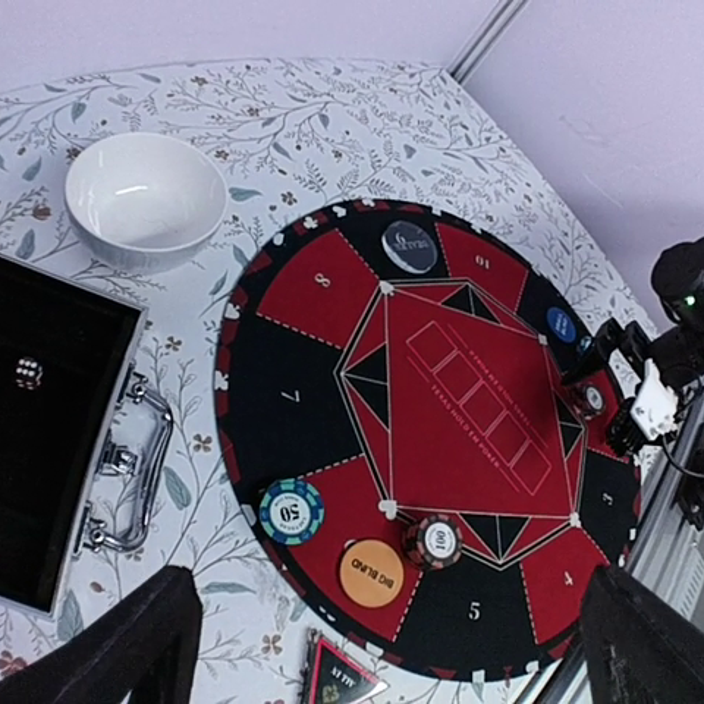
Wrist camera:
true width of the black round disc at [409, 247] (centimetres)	6.3
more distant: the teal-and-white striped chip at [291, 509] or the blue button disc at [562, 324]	blue button disc
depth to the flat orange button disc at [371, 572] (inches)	12.7
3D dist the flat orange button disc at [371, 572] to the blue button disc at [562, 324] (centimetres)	38.8
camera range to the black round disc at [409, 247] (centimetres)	50.5
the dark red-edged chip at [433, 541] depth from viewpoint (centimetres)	33.6
